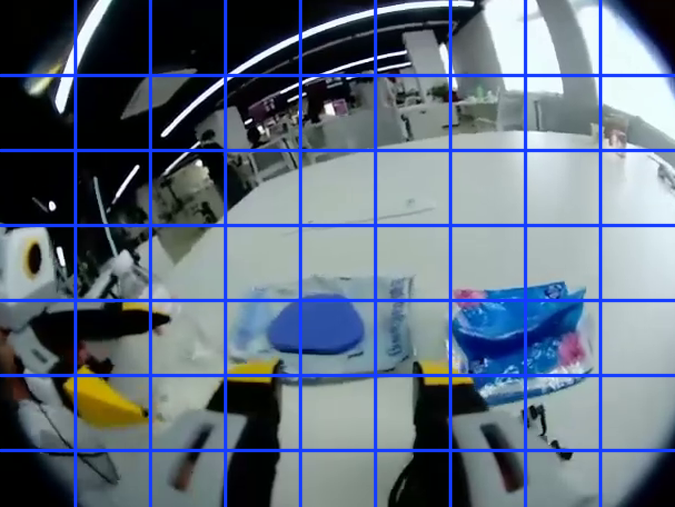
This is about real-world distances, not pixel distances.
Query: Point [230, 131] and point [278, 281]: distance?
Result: 5983 mm
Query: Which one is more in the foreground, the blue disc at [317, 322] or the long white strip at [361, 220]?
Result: The blue disc
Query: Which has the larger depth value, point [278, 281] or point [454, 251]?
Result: Point [278, 281]
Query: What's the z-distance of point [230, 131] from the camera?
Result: 4786 mm
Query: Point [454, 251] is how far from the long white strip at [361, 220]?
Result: 185 mm
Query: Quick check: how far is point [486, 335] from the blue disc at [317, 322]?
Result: 165 mm
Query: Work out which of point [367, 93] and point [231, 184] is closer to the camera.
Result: Point [367, 93]
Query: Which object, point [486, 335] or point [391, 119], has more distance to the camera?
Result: Point [391, 119]
